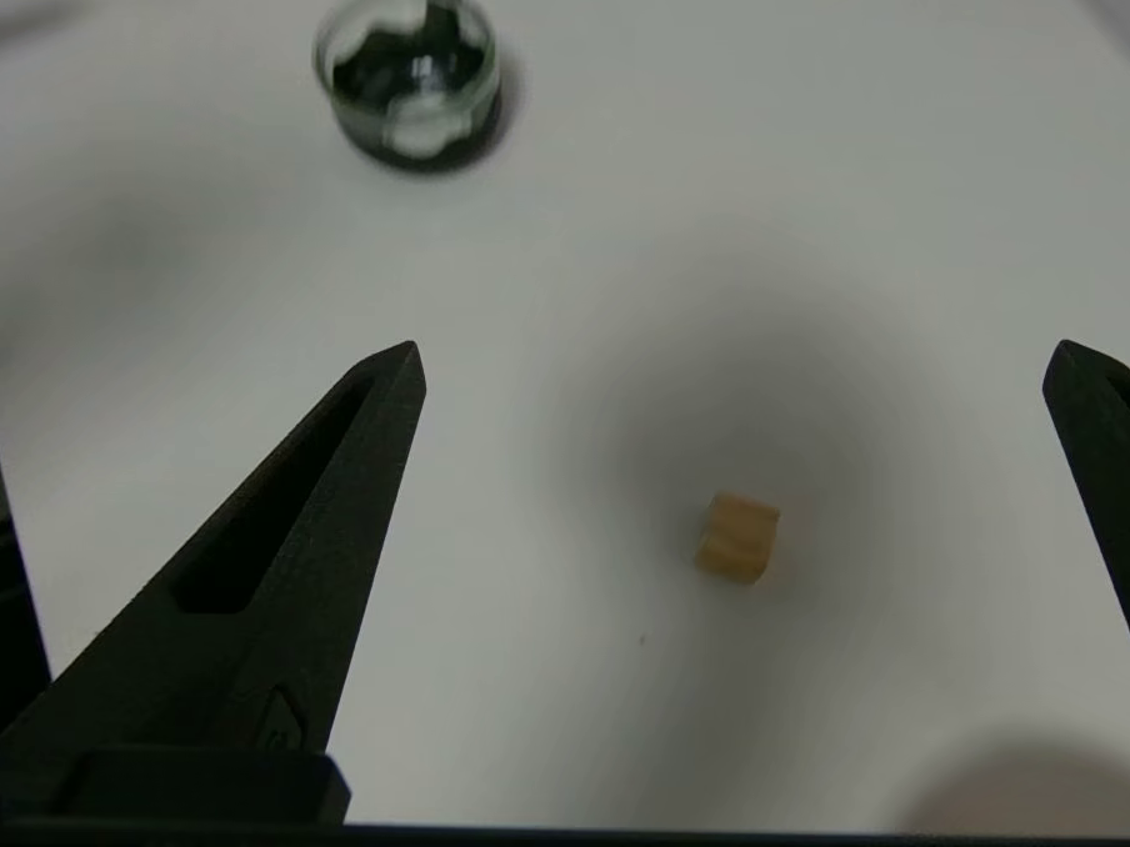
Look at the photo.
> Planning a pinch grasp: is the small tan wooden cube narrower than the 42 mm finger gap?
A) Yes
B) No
A)
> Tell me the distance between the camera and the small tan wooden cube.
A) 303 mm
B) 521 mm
A)
